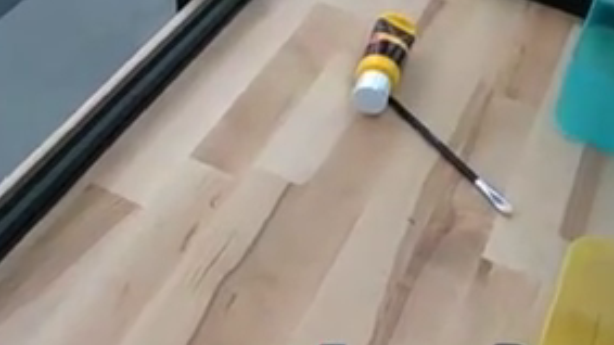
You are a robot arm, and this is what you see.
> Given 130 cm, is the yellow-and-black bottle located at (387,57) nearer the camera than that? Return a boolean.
True
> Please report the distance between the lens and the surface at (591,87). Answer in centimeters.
52.8 cm
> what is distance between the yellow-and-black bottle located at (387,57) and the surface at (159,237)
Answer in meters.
0.230 m
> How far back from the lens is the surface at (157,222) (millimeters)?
476 mm
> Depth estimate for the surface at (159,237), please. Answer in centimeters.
46.7 cm
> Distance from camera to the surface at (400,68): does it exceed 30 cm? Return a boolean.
True
